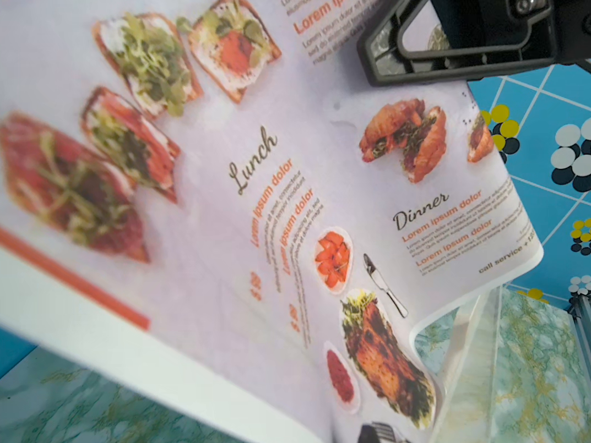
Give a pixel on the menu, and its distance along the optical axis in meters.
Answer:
(190, 184), 0.095 meters

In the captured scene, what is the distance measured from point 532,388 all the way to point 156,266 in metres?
0.61

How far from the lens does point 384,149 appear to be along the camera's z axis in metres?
0.14

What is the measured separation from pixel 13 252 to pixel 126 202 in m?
0.02

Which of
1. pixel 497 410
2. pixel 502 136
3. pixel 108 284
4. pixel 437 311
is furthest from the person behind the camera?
pixel 502 136

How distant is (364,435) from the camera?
8.5 cm

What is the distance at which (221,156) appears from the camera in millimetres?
110

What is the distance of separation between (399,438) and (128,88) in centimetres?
13.7

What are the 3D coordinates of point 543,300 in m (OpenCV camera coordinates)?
(0.510, 0.152, 0.700)

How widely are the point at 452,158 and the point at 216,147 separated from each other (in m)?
0.09

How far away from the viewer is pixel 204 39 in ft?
0.36

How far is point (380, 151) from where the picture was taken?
139 mm

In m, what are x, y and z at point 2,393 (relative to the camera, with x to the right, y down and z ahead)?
(-0.302, 0.169, 0.417)

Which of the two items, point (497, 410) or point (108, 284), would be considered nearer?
point (108, 284)

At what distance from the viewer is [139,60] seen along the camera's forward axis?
94 millimetres

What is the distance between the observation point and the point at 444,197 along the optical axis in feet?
0.48

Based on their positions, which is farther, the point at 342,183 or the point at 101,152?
the point at 342,183

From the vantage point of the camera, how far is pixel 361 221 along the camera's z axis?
146 millimetres
